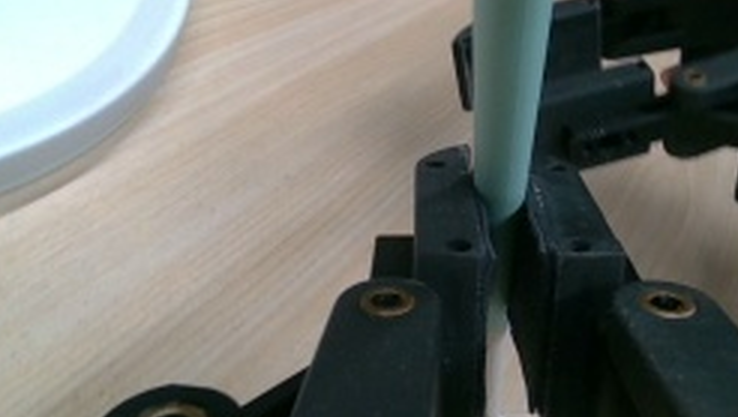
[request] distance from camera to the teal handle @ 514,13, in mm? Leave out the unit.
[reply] 70
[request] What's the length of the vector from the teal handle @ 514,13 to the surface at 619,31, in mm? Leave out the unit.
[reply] 111
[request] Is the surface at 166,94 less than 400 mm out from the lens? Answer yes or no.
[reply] Yes.
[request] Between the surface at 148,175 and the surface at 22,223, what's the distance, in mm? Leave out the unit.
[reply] 31
